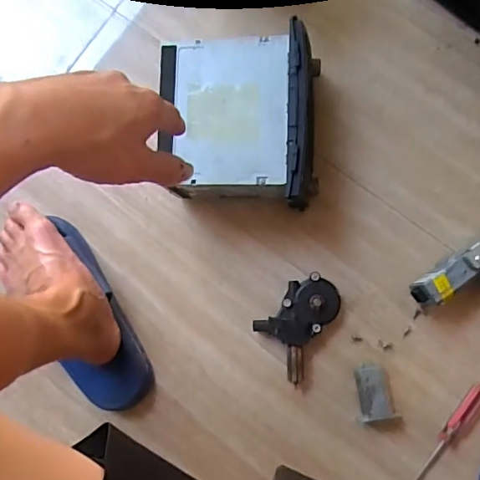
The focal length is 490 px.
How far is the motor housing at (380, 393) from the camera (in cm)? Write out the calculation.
Endpoints: (371, 363), (381, 421)
Real span: about 7.6 cm
Span in pixels = sqrt((381 - 371)^2 + (421 - 363)^2) = 59 px
Distance from the camera = focal length * real span / span in pixels = 490 * 7.6 / 59 = 63.1 cm
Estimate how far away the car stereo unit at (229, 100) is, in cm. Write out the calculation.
Endpoints: (294, 15), (294, 207)
Real span: about 24.1 cm
Span in pixels = 207 - 15 = 192 px
Distance from the camera = focal length * real span / span in pixels = 490 * 24.1 / 192 = 61.5 cm
